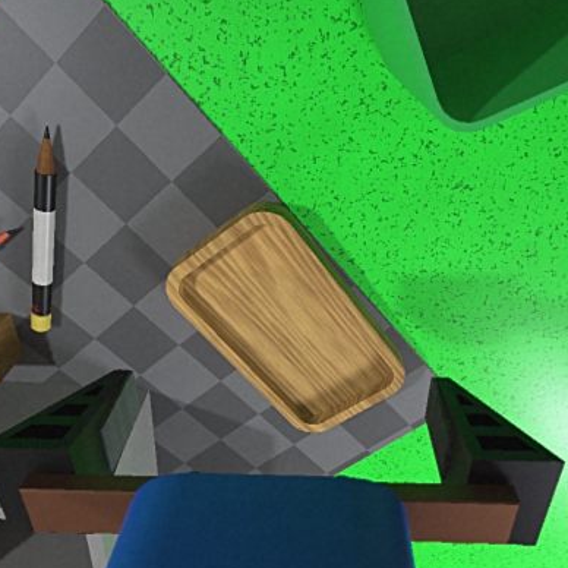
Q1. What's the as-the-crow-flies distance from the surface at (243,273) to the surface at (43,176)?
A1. 3.9 in

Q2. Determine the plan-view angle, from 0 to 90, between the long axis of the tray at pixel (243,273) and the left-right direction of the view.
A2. 52°

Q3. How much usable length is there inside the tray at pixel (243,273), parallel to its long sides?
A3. 4.5 in

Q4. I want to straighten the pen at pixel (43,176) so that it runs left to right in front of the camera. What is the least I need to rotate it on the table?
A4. 75°

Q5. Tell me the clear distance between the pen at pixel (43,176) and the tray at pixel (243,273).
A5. 2.3 in

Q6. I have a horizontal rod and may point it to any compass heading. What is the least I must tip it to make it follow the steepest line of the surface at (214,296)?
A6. 0°

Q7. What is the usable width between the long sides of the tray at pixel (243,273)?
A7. 2.4 in

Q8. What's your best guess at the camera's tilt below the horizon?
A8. 62°

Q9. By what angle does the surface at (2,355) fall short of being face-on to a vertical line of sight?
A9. 90°

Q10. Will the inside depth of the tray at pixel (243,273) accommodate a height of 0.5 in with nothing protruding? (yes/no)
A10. no

